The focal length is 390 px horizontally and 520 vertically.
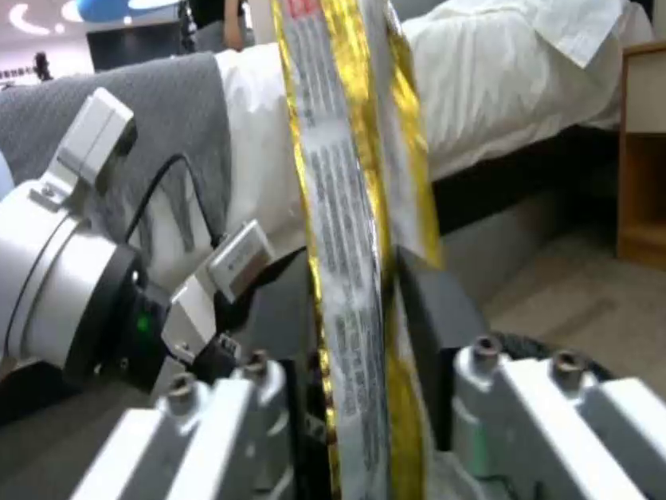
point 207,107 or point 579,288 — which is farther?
point 579,288

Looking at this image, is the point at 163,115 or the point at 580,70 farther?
the point at 580,70

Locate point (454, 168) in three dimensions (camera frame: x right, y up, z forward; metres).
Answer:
(0.261, 0.132, 0.845)

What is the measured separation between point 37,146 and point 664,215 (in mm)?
1489

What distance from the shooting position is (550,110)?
938 mm

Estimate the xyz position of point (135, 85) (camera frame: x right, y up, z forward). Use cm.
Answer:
(-29.4, 18.3, 56.8)

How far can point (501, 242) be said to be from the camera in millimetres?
1051

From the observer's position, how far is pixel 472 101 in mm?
828

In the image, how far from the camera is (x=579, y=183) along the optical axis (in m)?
1.37

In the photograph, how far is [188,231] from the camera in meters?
0.58

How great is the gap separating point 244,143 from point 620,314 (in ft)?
2.92

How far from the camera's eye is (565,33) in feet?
2.86

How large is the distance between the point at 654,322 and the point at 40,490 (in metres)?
1.23

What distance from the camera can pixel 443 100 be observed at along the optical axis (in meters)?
0.80

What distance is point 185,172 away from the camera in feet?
1.92

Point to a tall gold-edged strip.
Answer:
[350, 216]

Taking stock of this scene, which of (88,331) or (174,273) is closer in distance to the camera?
(88,331)

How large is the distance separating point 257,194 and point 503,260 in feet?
2.43
